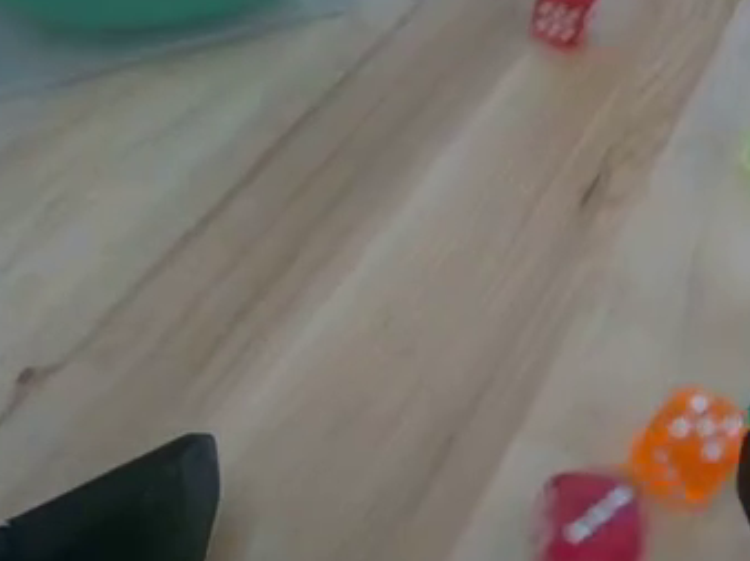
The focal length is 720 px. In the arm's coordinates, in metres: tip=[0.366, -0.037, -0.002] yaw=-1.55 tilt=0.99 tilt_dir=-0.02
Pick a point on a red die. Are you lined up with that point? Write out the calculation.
Red die: at (591, 531)
Where the gripper would land, going straight down: (480, 495)
Offset right in the image ≈ 0.015 m
Offset up in the image ≈ -0.009 m
Image right, in the arm's axes = (cos(yaw), sin(yaw)) = (cos(-1.55), sin(-1.55)) = (0.021, -1.000)
Image up, in the arm's axes = (-sin(yaw), cos(yaw)) = (1.000, 0.021)
Move = offset right · image right + offset up · image up = 0.015 · (0.021, -1.000) + (-0.009) · (1.000, 0.021) = (-0.009, -0.015) m
Target = tip + move = (0.366, -0.037) + (-0.009, -0.015) = (0.357, -0.052) m
Length of the move = √((-0.009)² + (-0.015)²) = 0.017 m
Lined up (within 0.02 m)? 0.017 < 0.02, so yes
